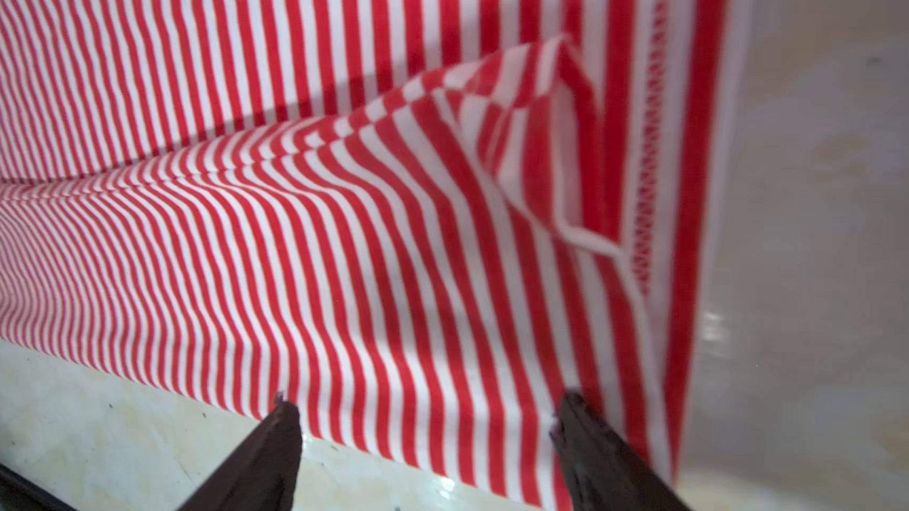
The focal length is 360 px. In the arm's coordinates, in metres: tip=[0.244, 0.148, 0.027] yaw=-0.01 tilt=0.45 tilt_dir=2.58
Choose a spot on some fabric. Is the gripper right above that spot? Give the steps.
Fabric: pixel (328, 157)
Going straight down, the gripper lands at: (456, 380)
Error right in the image ≈ -0.038 m
Error up in the image ≈ 0.064 m
Image right, in the arm's axes = (cos(yaw), sin(yaw)) = (cos(-0.01), sin(-0.01)) = (1.000, -0.010)
Image up, in the arm's axes = (-sin(yaw), cos(yaw)) = (0.010, 1.000)
Move = error right · image right + error up · image up = -0.038 · (1.000, -0.010) + 0.064 · (0.010, 1.000) = (-0.037, 0.064) m
New position = tip + move = (0.244, 0.148) + (-0.037, 0.064) = (0.207, 0.212) m
Length of the move = √((-0.037)² + 0.064²) = 0.074 m
Lined up (within 0.02 m)? 0.074 ≥ 0.02, so no
